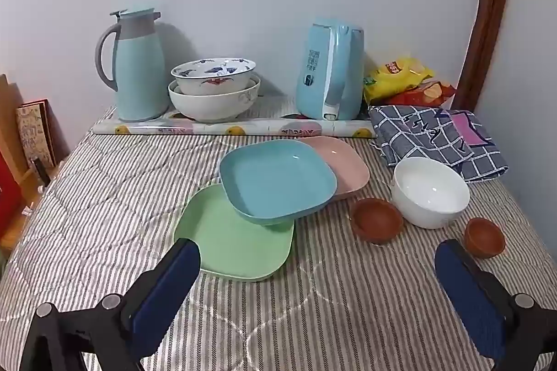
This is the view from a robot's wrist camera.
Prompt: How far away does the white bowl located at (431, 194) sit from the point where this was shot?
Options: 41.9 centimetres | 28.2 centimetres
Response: 41.9 centimetres

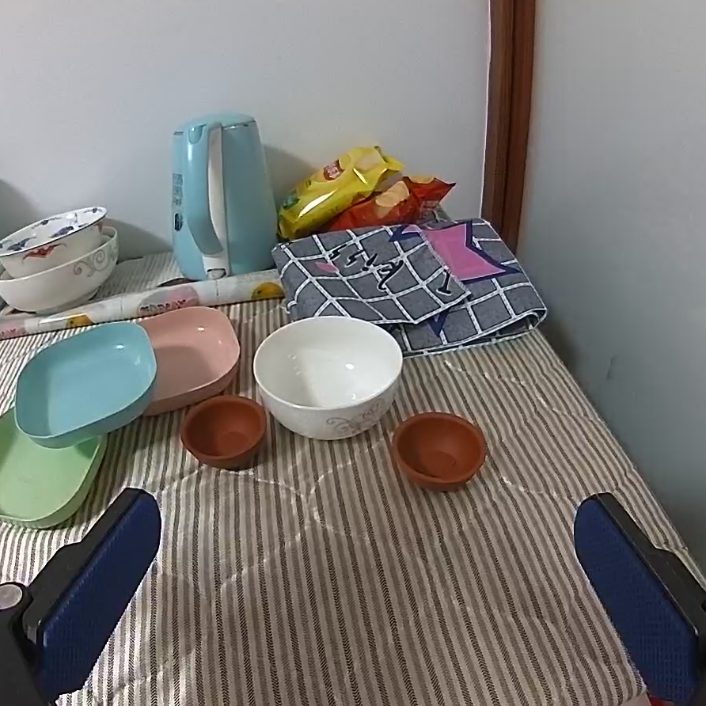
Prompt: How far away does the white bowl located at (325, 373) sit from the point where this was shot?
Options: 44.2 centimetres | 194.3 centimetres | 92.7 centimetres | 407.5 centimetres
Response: 44.2 centimetres

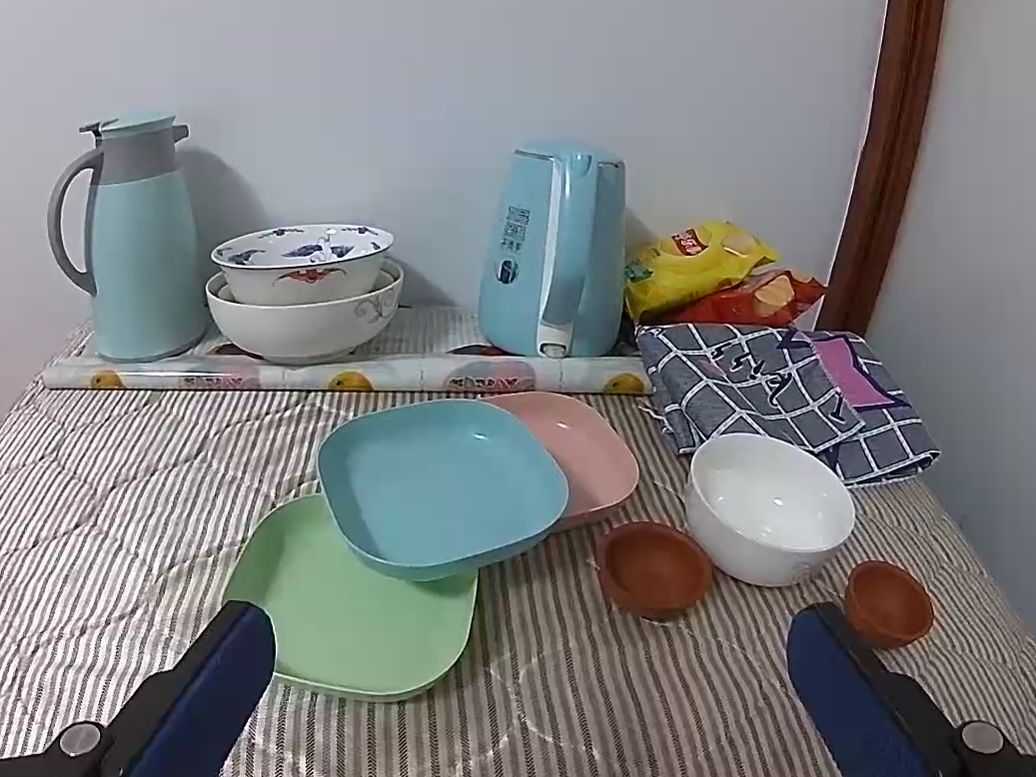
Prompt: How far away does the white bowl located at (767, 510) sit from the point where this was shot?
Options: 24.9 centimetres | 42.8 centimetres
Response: 42.8 centimetres

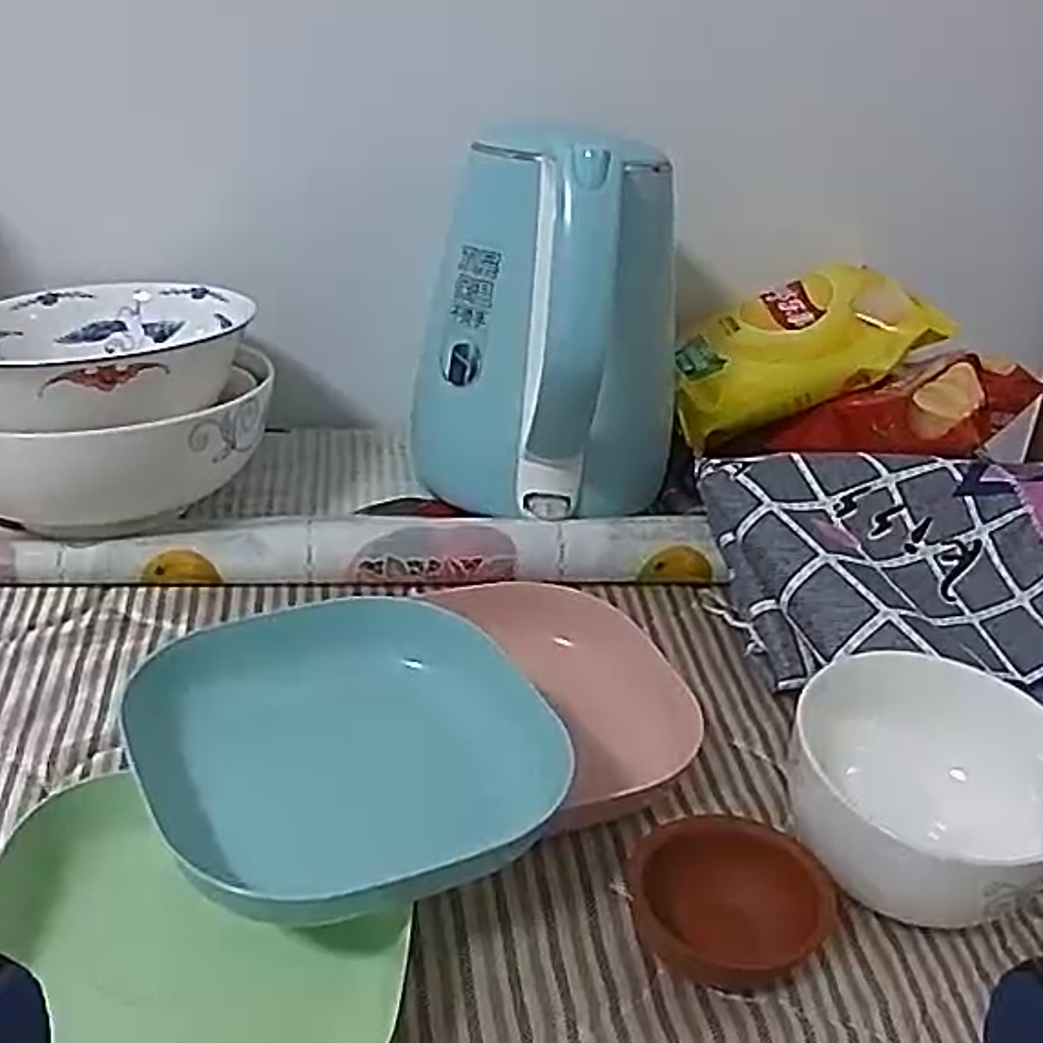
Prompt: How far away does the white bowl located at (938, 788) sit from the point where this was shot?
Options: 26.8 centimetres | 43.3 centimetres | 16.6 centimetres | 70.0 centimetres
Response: 43.3 centimetres

